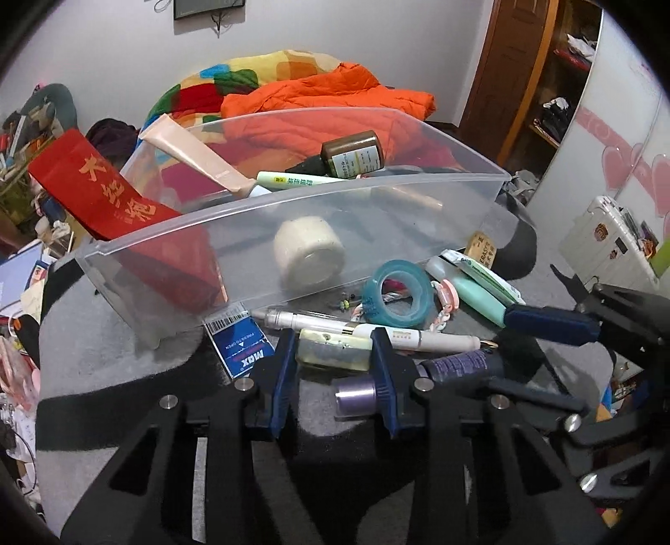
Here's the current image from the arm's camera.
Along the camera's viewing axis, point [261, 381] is 81 millimetres out.
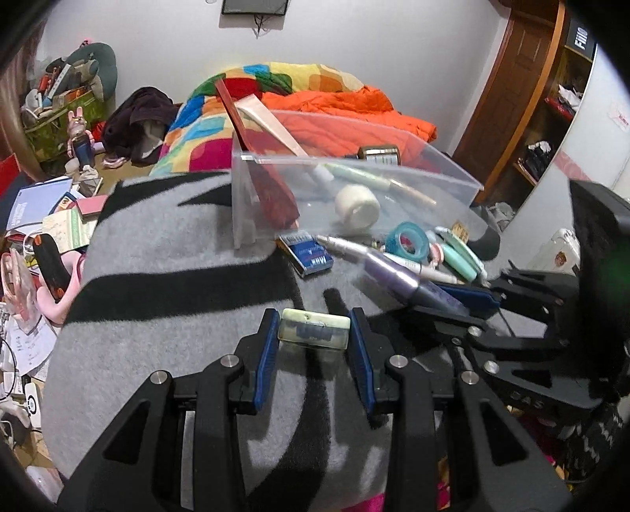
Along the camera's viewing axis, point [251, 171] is 142 millimetres out.
